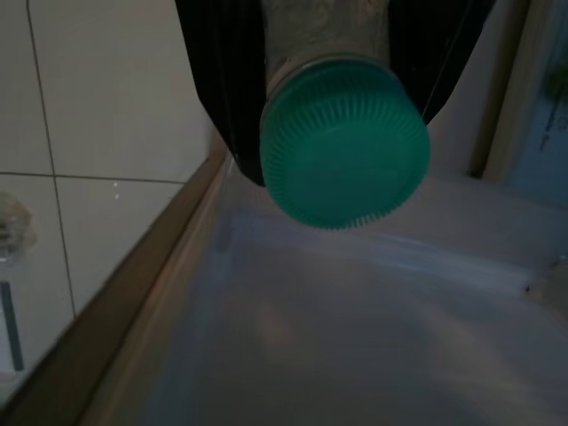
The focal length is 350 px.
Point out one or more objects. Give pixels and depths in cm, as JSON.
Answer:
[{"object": "green cap", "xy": [344, 147], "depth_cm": 6.2}]

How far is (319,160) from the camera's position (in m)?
0.06

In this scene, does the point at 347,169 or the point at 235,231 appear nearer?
the point at 347,169

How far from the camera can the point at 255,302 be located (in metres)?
0.28

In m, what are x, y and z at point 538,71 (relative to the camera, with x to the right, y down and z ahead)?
(0.418, -0.243, 0.573)

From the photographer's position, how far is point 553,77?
0.55 m

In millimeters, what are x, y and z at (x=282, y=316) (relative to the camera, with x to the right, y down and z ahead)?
(-1, 74, 270)

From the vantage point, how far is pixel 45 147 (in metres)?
0.64

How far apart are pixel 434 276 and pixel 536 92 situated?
41.7 cm

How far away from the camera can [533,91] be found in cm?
57.9

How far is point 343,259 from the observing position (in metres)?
0.37

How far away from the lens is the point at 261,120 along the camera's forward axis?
0.232 ft

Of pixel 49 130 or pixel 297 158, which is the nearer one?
pixel 297 158

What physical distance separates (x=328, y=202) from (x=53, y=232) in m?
0.78

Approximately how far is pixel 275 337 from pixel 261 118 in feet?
0.67

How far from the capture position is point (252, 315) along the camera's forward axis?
261mm

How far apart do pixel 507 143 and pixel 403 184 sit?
0.69 meters

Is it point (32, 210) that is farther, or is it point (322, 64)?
point (32, 210)
